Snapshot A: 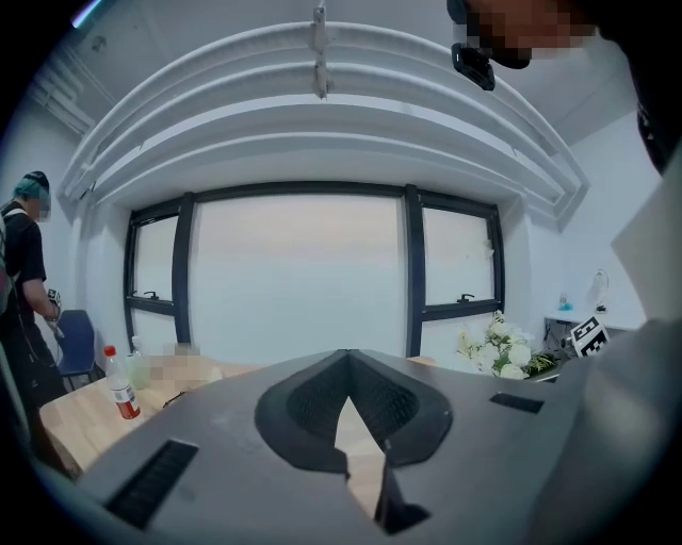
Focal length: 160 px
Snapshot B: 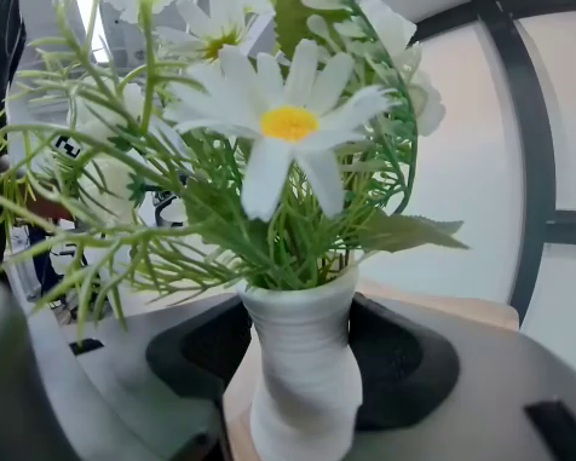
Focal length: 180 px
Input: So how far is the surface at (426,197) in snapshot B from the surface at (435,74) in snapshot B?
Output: Straight line: 21.4 inches.
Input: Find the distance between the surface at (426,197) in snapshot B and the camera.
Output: Somewhere near 25.8 inches.
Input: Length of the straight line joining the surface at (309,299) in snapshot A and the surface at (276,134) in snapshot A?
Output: They're about 39.4 inches apart.
